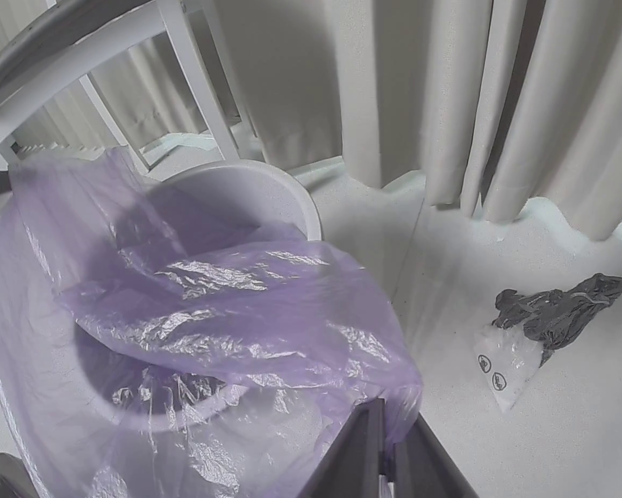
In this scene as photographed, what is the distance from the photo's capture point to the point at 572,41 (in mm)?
160

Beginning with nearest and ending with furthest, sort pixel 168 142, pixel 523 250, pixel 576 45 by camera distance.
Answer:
pixel 576 45 → pixel 523 250 → pixel 168 142

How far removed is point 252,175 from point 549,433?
45.6 cm

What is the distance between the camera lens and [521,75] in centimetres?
23.4

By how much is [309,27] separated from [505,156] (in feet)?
1.17

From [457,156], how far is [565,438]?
1.389ft

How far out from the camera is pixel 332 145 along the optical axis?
0.56m

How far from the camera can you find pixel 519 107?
25.2cm

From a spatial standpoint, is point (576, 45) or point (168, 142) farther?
point (168, 142)

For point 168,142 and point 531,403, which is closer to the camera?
point 531,403

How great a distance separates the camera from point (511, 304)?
264 mm

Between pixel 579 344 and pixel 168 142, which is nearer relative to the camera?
pixel 579 344

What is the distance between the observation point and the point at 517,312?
250 mm

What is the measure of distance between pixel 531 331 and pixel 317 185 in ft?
1.53

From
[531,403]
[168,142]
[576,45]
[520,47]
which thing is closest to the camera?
[576,45]

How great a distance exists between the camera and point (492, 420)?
0.26m

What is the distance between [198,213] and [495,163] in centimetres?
39.3

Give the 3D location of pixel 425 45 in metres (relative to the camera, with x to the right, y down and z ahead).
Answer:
(0.141, -0.284, 0.310)

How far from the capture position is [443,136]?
1.119 feet

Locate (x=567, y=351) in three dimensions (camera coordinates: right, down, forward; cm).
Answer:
(35.3, 14.7, 26.8)

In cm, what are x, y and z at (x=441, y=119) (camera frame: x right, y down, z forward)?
(16.7, -17.8, 32.5)

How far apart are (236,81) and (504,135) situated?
0.43 metres

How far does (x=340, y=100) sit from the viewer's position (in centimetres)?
43.6
